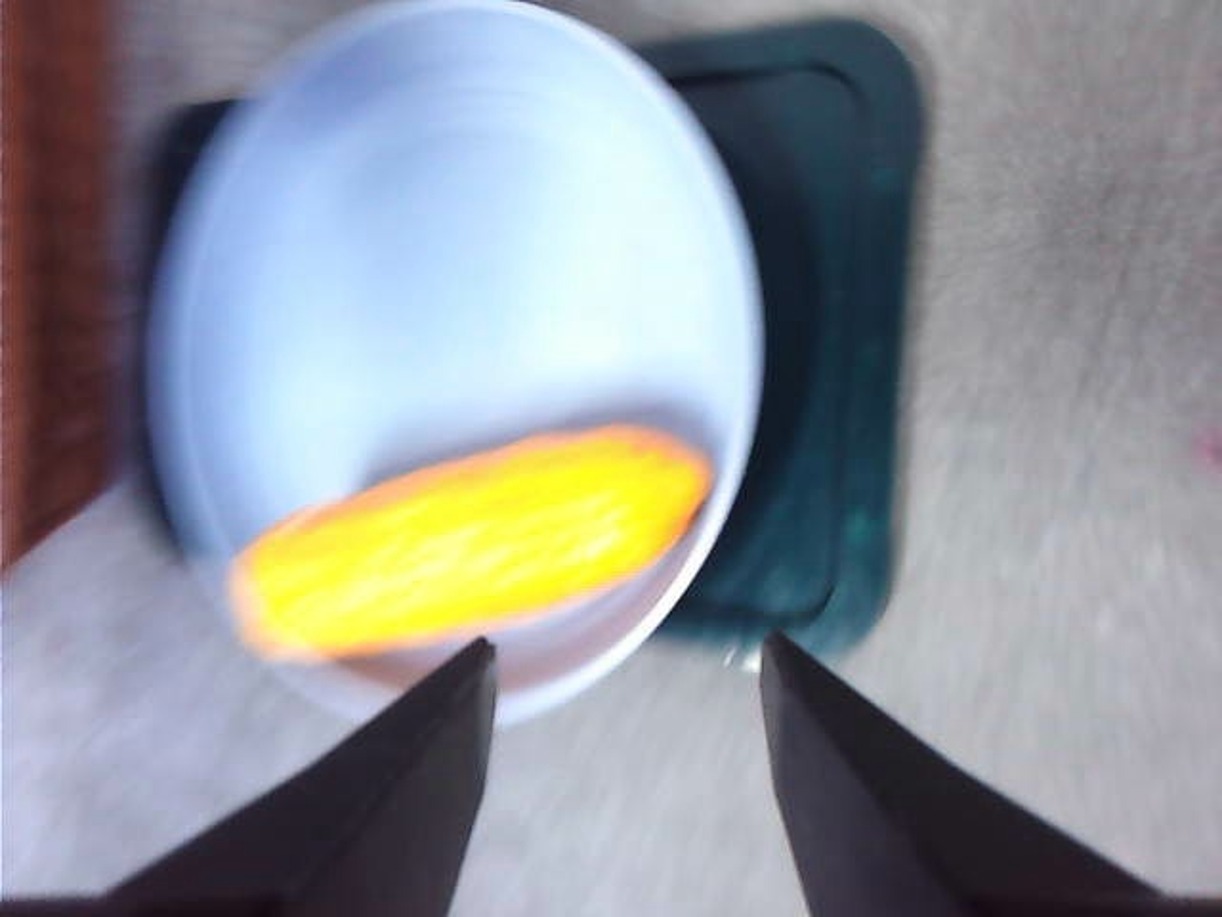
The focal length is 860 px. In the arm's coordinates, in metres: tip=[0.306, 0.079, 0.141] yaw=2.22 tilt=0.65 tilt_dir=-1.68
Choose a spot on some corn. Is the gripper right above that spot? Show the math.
Corn: pixel (464, 545)
Where the gripper would land: (833, 596)
Gap right in the picture ≈ -0.081 m
Gap up in the picture ≈ 0.011 m
Picture right, in the arm's axes = (cos(yaw), sin(yaw)) = (cos(2.22), sin(2.22)) = (-0.605, 0.797)
Picture up, in the arm's axes = (-sin(yaw), cos(yaw)) = (-0.797, -0.605)
Move = gap right × picture right + gap up × picture up = -0.081 × (-0.605, 0.797) + 0.011 × (-0.797, -0.605) = (0.040, -0.071) m
Target = tip + move = (0.306, 0.079) + (0.040, -0.071) = (0.346, 0.008) m
Distance to move = √(0.040² + (-0.071)²) = 0.081 m
Lined up (within 0.02 m)? 0.081 ≥ 0.02, so no
